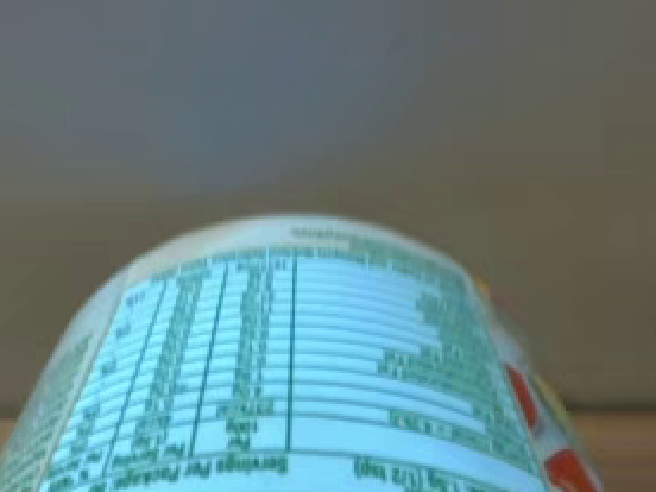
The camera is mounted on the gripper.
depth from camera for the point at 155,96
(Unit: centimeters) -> Looks like 23.3 cm.
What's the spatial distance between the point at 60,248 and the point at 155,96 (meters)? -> About 0.082 m.
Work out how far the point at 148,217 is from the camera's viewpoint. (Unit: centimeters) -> The depth is 26.8 cm.
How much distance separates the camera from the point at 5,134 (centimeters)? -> The point at 5,134 sits about 24.7 cm away.
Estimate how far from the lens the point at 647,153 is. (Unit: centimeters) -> Somewhere near 23.5 cm.
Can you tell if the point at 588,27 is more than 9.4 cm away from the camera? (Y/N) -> Y
